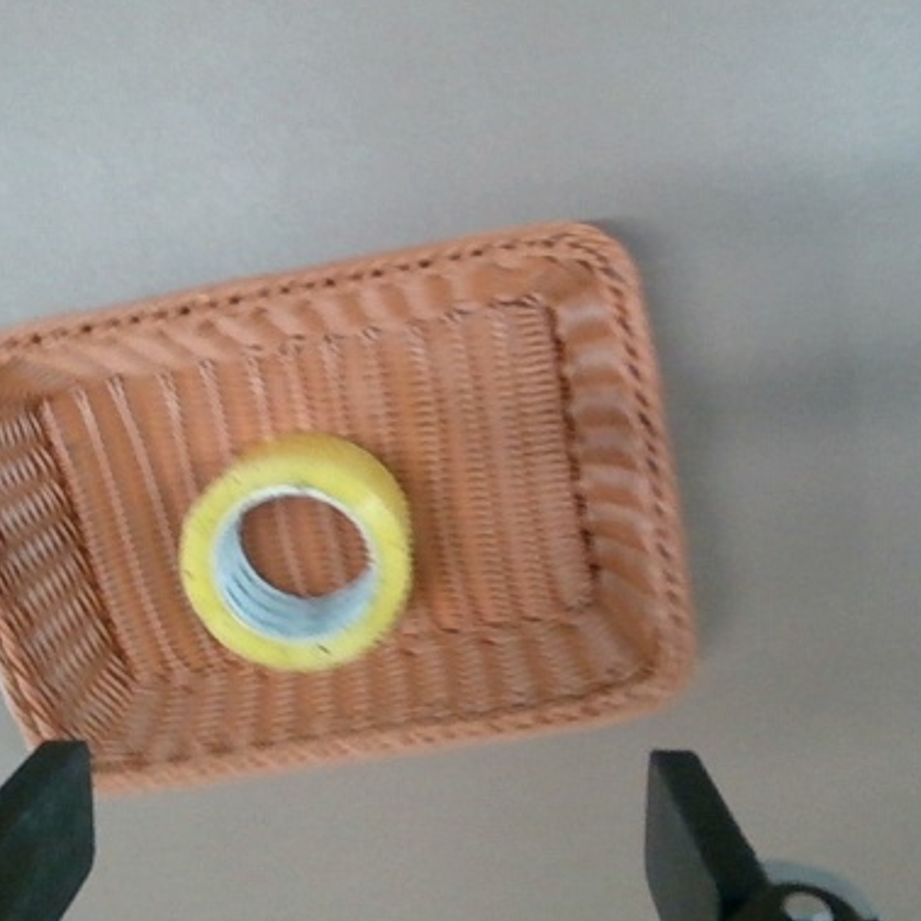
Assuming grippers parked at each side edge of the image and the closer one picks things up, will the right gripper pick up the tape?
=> no
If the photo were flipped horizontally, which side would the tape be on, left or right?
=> right
